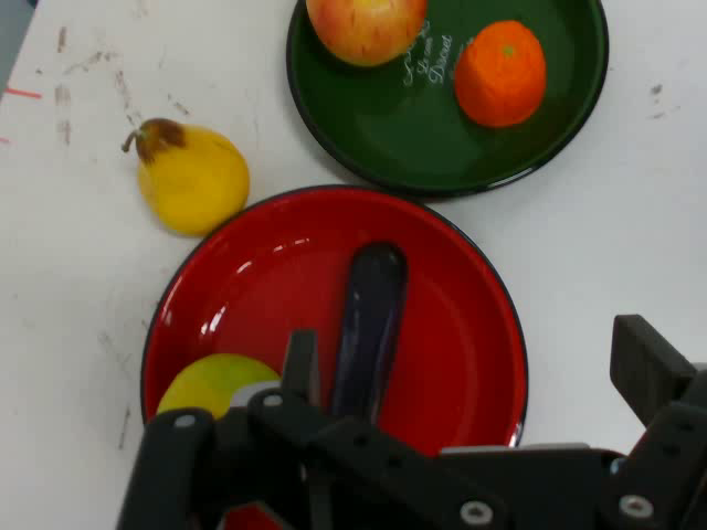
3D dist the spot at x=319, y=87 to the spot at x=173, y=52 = 12.4 centimetres.
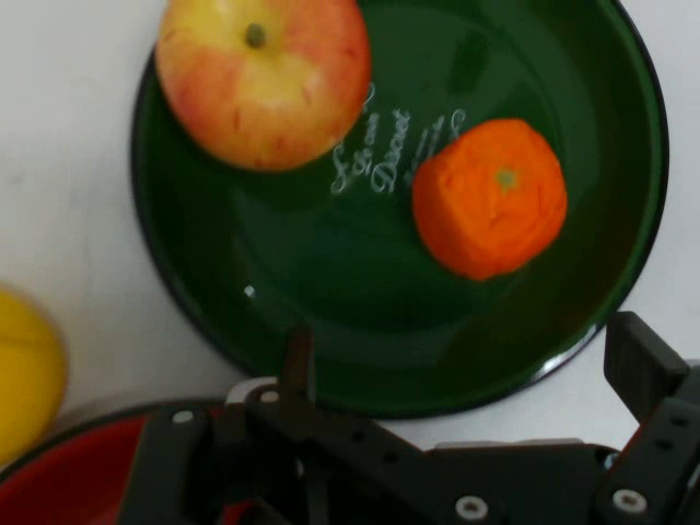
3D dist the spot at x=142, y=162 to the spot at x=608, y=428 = 22.7 centimetres.
